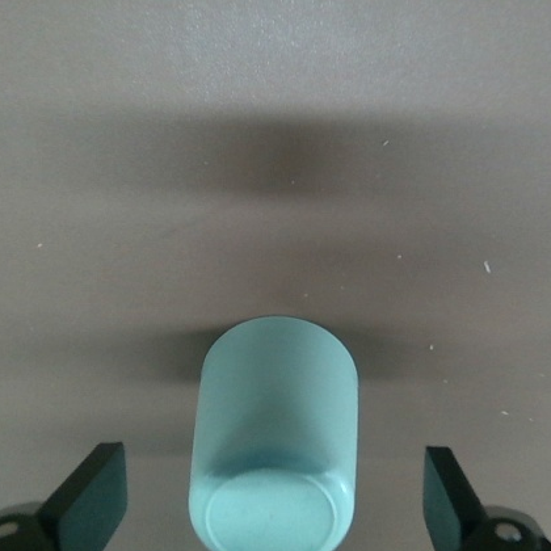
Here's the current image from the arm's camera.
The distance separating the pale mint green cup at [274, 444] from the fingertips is 5 mm.
